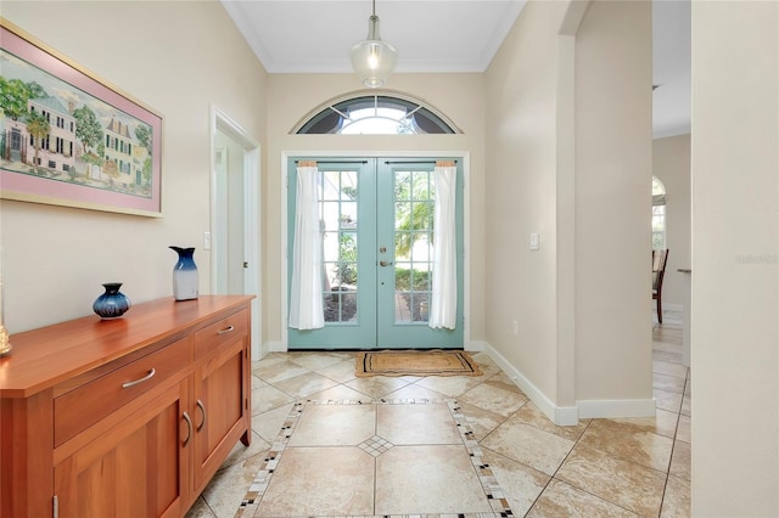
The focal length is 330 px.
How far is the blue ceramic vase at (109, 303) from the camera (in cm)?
122.6
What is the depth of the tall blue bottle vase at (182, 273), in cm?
167.7
